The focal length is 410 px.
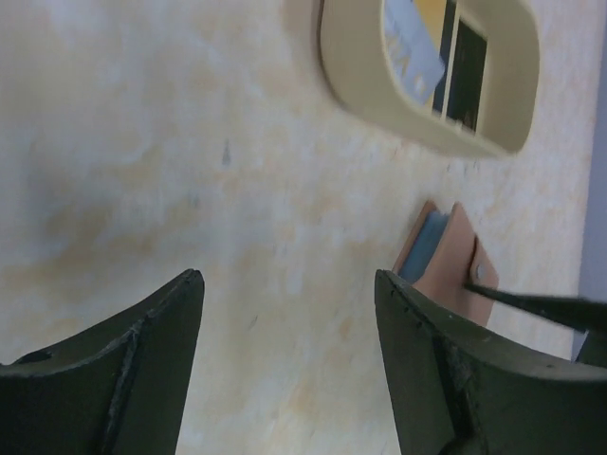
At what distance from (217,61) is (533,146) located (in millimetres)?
373

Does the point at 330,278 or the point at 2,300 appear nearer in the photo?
the point at 2,300

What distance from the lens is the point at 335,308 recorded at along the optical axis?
24.0 cm

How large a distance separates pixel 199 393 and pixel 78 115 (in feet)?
0.415

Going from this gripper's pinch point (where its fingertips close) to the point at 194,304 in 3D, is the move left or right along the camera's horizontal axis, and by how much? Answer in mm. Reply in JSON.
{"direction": "left", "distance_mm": 30}

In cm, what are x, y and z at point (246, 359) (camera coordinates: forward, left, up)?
(19.9, 2.8, -6.5)

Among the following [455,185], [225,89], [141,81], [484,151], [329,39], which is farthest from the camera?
[455,185]

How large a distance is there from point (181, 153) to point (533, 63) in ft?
0.898

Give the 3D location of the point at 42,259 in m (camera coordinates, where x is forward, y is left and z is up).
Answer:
(0.135, 0.089, -0.011)

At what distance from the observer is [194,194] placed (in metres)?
0.171

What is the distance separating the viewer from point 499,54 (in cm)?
31.8

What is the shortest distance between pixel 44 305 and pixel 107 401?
8.4 cm

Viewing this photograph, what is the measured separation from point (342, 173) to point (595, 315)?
0.153m

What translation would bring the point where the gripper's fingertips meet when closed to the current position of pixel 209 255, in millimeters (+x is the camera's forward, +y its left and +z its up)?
(30, 36, 7)

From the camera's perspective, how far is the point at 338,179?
0.757ft

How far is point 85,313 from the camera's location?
0.146m

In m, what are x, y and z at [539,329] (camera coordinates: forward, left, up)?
(0.500, -0.283, -0.123)

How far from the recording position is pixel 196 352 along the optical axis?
180mm

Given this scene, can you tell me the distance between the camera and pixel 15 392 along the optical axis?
1.87 inches

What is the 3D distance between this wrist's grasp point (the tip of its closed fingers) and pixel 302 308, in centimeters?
7.6

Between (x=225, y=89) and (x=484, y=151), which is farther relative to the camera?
(x=484, y=151)

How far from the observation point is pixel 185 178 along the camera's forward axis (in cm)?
16.7

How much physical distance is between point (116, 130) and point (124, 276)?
0.180 feet

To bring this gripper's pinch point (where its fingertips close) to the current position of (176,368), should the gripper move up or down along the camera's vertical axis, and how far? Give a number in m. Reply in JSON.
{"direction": "down", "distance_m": 0.020}

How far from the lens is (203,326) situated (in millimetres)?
181

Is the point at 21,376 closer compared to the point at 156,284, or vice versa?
the point at 21,376

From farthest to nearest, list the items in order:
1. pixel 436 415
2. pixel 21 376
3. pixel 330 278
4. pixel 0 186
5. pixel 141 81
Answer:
pixel 330 278 > pixel 141 81 > pixel 0 186 > pixel 436 415 > pixel 21 376
